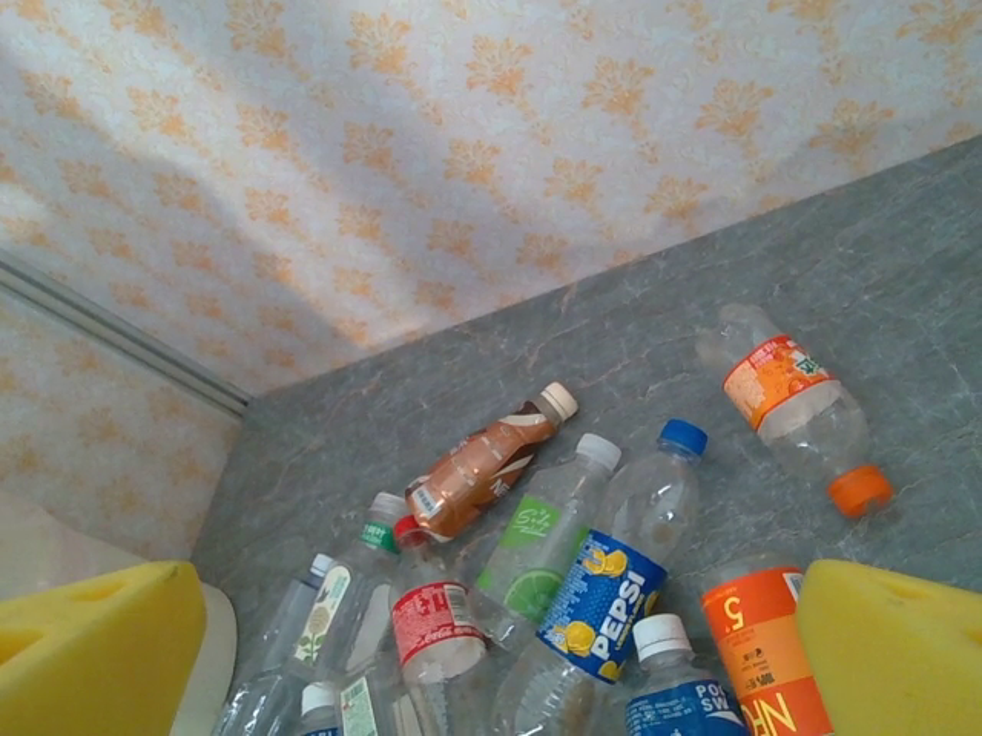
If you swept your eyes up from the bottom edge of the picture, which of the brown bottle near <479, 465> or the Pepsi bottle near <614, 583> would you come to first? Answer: The Pepsi bottle
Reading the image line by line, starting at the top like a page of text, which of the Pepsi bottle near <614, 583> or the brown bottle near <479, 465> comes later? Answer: The Pepsi bottle
